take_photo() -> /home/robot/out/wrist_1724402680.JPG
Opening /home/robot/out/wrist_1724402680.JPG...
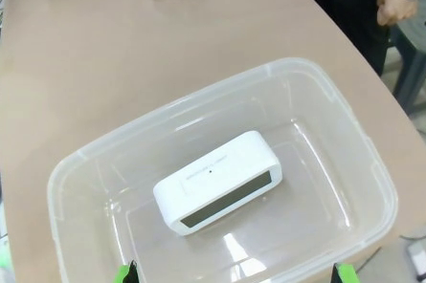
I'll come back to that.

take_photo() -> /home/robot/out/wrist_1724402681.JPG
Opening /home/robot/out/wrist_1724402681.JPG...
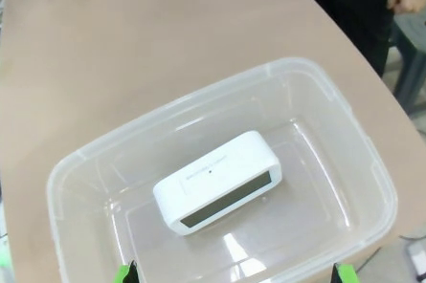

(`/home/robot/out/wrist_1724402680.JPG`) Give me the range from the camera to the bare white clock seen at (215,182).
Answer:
roughly 35.2 centimeters
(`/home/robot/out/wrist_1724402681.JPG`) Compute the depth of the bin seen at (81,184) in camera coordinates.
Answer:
roughly 39.8 centimeters
